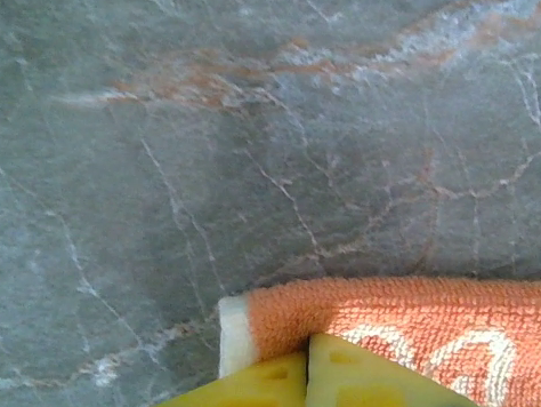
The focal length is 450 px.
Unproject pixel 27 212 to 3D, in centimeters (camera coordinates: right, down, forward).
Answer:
(-4.6, 0.2, 8.9)

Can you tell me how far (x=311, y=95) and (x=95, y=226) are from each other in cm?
4.8

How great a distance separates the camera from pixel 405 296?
0.285 ft

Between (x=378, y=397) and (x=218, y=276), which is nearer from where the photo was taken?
(x=378, y=397)

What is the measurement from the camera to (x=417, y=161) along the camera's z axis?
8.6cm

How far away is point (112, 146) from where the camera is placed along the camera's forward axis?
0.086m

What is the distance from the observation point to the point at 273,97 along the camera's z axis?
0.083 meters

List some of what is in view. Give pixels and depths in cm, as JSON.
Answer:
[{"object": "towel", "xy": [513, 343], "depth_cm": 8.8}]

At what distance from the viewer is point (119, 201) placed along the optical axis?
88 millimetres

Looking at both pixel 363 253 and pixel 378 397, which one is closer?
pixel 378 397

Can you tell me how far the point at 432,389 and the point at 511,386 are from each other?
0.038m

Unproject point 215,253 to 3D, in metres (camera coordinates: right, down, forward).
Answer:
(-0.011, 0.010, 0.090)

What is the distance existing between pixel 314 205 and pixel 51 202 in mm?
50

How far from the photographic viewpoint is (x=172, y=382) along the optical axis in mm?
97

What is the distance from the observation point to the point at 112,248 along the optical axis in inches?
3.55

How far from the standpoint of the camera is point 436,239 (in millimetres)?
89
